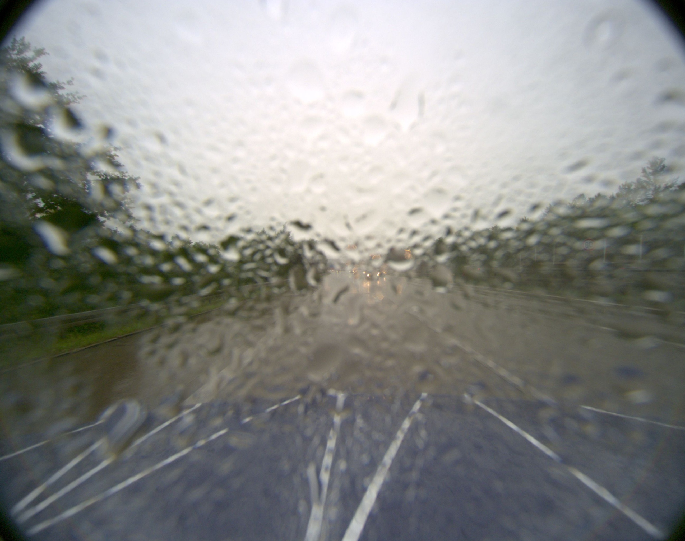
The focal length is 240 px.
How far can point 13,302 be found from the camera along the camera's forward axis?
7.44 m

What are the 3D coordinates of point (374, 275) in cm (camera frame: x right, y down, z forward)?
(461, 34, 3645)

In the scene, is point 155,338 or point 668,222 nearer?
point 155,338

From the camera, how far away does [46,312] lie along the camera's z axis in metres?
7.94

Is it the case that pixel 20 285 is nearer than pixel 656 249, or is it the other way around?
pixel 20 285

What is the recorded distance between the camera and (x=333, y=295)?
1495cm

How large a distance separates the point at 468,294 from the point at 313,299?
8582 mm

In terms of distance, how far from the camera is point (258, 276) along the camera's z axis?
27861 millimetres

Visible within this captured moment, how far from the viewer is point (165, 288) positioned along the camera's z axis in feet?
144

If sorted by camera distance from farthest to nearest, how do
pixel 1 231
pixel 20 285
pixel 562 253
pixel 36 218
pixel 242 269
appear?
pixel 562 253 > pixel 242 269 > pixel 36 218 > pixel 20 285 > pixel 1 231

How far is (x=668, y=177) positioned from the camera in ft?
132

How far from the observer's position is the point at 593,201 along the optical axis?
1894 inches

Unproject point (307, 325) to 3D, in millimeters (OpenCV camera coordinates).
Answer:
(-1113, 1586, 7360)

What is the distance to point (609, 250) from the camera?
33.0 meters

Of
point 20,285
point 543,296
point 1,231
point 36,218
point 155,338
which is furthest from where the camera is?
point 543,296

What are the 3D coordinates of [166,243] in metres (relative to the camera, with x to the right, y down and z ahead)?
(-37.46, -6.16, 50.76)

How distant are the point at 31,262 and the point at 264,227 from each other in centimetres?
2488

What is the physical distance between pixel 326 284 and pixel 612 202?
2383 inches

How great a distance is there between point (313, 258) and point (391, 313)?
58144 millimetres

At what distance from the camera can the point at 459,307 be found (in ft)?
30.7

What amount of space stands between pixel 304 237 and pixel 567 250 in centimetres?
4729

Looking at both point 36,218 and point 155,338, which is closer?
point 155,338

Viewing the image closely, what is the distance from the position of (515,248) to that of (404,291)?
1881 inches
